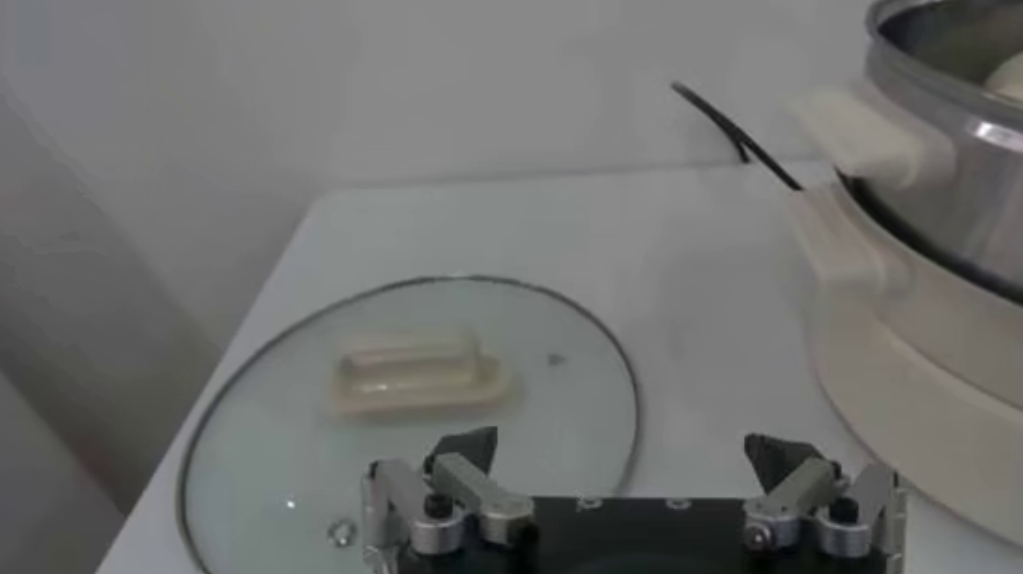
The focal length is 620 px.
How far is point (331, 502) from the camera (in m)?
0.348
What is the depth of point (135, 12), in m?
0.530
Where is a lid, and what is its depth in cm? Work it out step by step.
Location: (277, 457)
Opposite edges: (193, 556), (603, 325)
Apparent span = √((603 - 193)² + (556 - 325)²) = 471 px
True span ≈ 28.8 cm
Distance = focal length · true span / apparent span = 620 · 28.8 / 471 = 37.9 cm
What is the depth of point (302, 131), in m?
0.606
